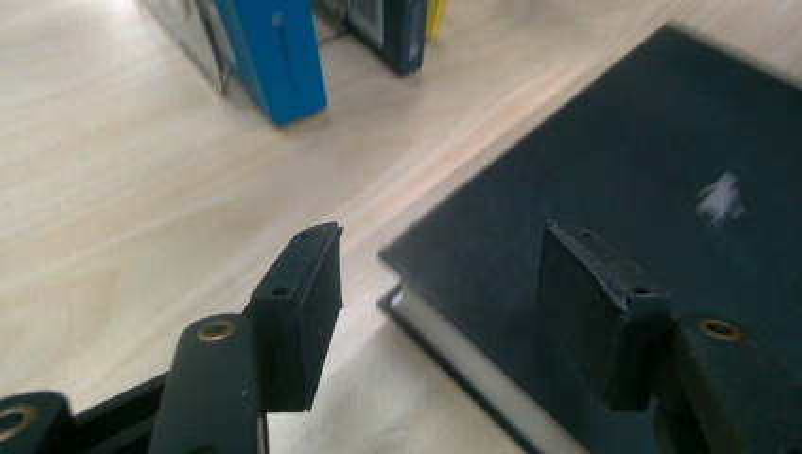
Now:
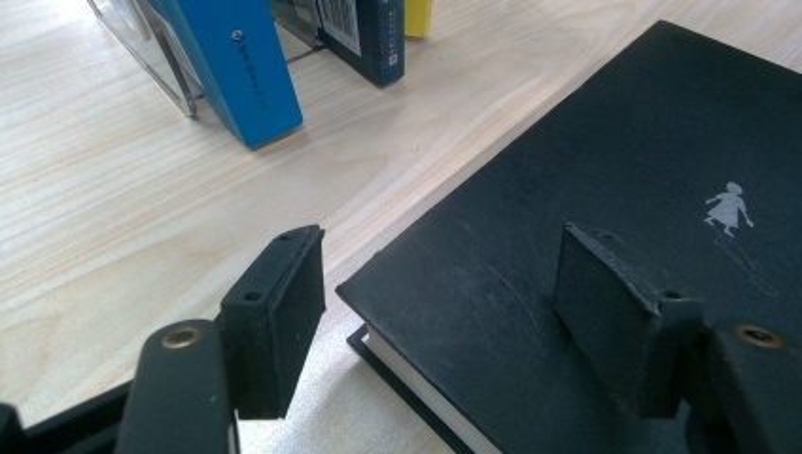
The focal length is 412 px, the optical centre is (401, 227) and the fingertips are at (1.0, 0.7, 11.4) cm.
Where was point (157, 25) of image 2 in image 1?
[202, 2]
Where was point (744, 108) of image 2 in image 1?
[741, 108]
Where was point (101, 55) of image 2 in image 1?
[135, 30]
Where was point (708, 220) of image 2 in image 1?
[701, 207]
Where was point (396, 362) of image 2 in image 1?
[428, 317]
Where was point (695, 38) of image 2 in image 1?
[699, 41]
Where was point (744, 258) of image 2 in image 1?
[728, 245]
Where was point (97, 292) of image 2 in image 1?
[149, 251]
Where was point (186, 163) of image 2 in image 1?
[220, 138]
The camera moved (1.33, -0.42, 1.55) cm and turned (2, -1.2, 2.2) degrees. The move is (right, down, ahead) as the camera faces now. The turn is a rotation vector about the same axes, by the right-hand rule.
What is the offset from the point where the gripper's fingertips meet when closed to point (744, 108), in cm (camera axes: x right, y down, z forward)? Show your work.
Match in image 1: (741, 108)
Lens distortion: small
Corrected for the turn = (741, 108) rotated by (-2, 1.2, -2.2) degrees = (748, 108)
Disparity in x = 748 − 744 = 4 px, too small to triangulate
Depth by eye ≈ 16.2 cm
Right of the camera = (x − centre x) × depth ÷ focal length = (744 − 401) × 16.2 ÷ 412 = 13.5 cm
Down from the camera = (y − centre y) × depth ÷ focal length = (108 − 227) × 16.2 ÷ 412 = -4.7 cm
From the fingertips = (right, down, depth) − fingertips = (13.5, -4.7, 16.2) − (1.0, 0.7, 11.4) = (12.5, -5.4, 4.8) cm
Between the fingers? no
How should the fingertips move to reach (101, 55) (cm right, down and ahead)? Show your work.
Match in image 1: (135, 30)
Lens distortion: small
Corrected for the turn = (135, 30) rotated by (-2, 1.2, -2.2) degrees = (144, 60)
Disparity in x = 144 − 101 = 43 px
Pixels from centre = 144 − 401 = -257 px
Depth = (focal length × move right − pixels from centre × move ahead) ÷ disparity = (412 × 1.33 − (-257) × 1.55) ÷ 43 = (547.96 − (-398.35)) ÷ 43 = 946.31 ÷ 43 = 22.0 cm
Right of the camera ≈ -16.2 cm
Down from the camera ≈ -9.3 cm
From the fingertips = (right, down, depth) − fingertips = (-16.2, -9.3, 22.0) − (1.0, 0.7, 11.4) = (-17.2, -10.0, 10.6) cm
Between the fingers? no
